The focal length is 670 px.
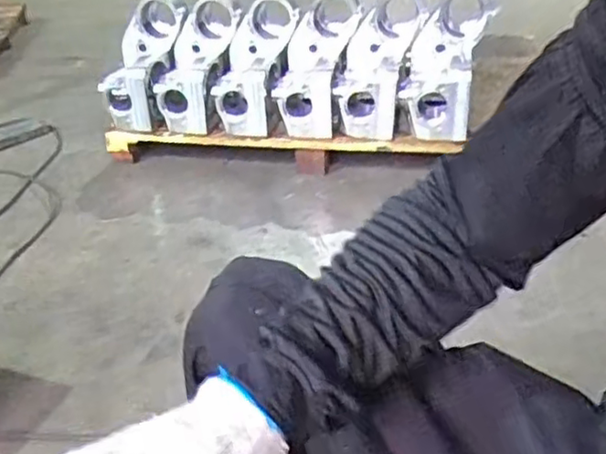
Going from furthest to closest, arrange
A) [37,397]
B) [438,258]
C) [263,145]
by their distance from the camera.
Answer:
[263,145] → [37,397] → [438,258]

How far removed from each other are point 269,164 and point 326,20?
1.299ft

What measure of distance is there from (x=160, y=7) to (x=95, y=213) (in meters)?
0.609

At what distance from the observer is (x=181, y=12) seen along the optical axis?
6.066 feet

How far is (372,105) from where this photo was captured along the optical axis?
1.729 metres

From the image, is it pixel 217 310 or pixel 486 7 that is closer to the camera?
pixel 217 310

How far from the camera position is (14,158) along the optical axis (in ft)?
6.665

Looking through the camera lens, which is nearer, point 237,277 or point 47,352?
point 237,277

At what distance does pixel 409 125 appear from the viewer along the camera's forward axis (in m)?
1.714

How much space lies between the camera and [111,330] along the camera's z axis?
126.3 centimetres

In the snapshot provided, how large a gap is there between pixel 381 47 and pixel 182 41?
530mm

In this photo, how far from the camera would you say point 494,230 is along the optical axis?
14.95 inches

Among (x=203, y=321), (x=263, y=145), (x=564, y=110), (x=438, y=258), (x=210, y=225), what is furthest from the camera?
(x=263, y=145)

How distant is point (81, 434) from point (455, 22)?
4.278ft

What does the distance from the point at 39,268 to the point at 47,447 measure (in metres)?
0.525

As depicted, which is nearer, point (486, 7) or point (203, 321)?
point (203, 321)

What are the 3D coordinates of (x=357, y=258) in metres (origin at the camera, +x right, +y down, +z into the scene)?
(0.031, 0.019, 0.394)

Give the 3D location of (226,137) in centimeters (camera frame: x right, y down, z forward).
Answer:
(-20.8, -24.0, 182.2)

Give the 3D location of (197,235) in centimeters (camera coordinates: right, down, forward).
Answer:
(-24.9, 1.9, 158.0)

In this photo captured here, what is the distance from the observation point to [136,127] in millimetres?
1876

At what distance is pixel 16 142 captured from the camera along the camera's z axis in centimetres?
208.0

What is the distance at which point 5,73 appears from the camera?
101.26 inches

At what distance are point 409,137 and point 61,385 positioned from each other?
1022 millimetres
